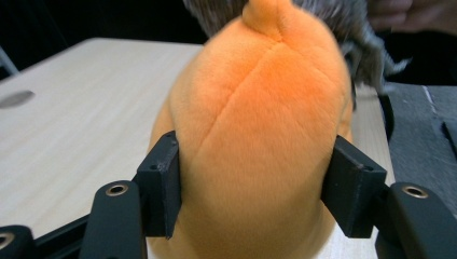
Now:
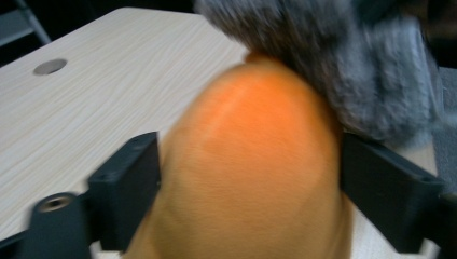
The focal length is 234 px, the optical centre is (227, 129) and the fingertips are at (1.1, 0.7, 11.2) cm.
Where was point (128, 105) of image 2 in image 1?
[100, 133]
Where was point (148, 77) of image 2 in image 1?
[119, 105]
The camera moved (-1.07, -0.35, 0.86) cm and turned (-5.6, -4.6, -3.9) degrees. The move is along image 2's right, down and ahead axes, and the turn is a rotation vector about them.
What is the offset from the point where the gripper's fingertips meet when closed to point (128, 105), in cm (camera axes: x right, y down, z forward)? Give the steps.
Match in image 1: (100, 133)
Lens distortion: small
With the camera's turn undone = (100, 133) rotated by (5.6, 4.6, 3.9) degrees = (124, 103)
Disparity in x = 124 - 128 = -4 px, too small to triangulate
Estimated depth ≈ 28.7 cm
Right of the camera = (x - centre x) * depth / focal length = (128 - 227) * 28.7 / 234 = -12.1 cm
Down from the camera = (y - centre y) * depth / focal length = (105 - 129) * 28.7 / 234 = -2.9 cm
From the fingertips = (right, down, depth) - fingertips = (-12.1, -2.9, 28.7) - (1.1, 0.7, 11.2) = (-13.2, -3.6, 17.5) cm
Between the fingers? no
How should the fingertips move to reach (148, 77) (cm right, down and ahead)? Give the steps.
Match in image 1: (119, 105)
Lens distortion: small
With the camera's turn undone = (119, 105) rotated by (5.6, 4.6, 3.9) degrees = (142, 76)
Disparity in x = 142 - 148 = -6 px, too small to triangulate
Estimated depth ≈ 32.7 cm
Right of the camera = (x - centre x) * depth / focal length = (148 - 227) * 32.7 / 234 = -11.0 cm
Down from the camera = (y - centre y) * depth / focal length = (77 - 129) * 32.7 / 234 = -7.3 cm
From the fingertips = (right, down, depth) - fingertips = (-11.0, -7.3, 32.7) - (1.1, 0.7, 11.2) = (-12.1, -8.0, 21.5) cm
Between the fingers? no
